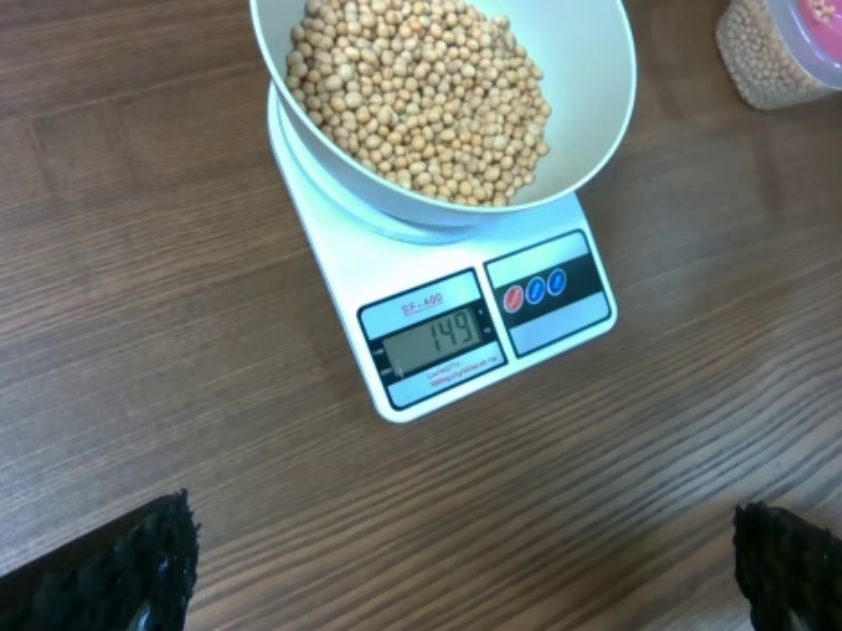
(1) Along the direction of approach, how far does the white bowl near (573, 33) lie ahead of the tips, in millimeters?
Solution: approx. 260 mm
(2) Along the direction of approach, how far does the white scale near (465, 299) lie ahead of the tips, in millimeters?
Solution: approx. 212 mm
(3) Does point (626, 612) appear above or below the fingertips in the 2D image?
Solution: below
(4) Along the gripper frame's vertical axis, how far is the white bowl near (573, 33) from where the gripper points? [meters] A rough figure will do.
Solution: 0.08 m up
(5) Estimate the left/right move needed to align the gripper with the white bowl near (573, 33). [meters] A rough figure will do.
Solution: 0.05 m to the right
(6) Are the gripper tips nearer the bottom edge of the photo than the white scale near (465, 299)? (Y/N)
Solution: Y
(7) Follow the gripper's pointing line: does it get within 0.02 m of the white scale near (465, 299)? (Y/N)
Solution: N
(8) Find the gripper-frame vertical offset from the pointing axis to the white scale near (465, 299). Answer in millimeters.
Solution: 51 mm down
